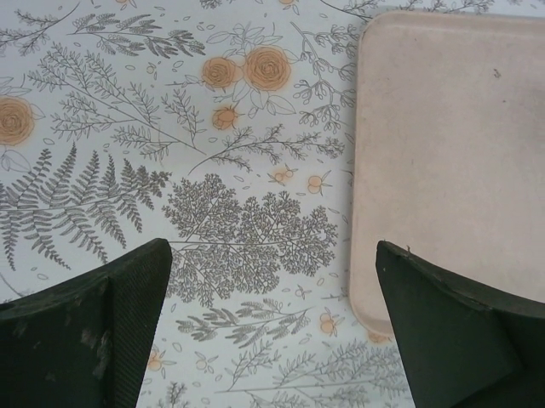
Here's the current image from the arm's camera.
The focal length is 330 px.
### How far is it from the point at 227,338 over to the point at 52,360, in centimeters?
21.6 cm

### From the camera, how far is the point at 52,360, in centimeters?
7.0 cm

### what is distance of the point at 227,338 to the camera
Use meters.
0.272 m

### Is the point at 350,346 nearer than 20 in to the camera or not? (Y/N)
Y

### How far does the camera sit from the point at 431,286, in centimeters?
9.6 cm

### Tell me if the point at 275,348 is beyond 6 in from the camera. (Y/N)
Y

